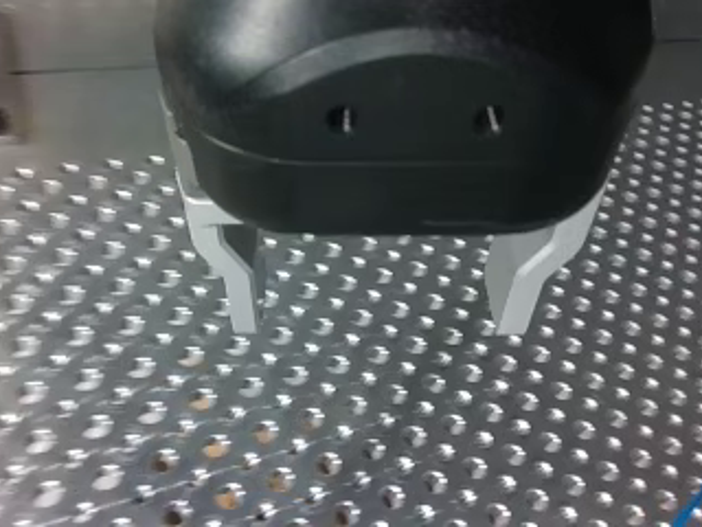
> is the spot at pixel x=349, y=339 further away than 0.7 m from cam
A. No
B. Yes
A. No
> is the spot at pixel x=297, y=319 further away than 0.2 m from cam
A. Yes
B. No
A. Yes
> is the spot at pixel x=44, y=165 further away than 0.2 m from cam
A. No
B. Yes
B. Yes
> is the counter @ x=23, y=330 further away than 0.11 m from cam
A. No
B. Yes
B. Yes
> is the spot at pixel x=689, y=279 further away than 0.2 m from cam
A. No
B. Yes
B. Yes
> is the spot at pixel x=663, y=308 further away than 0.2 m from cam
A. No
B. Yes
B. Yes
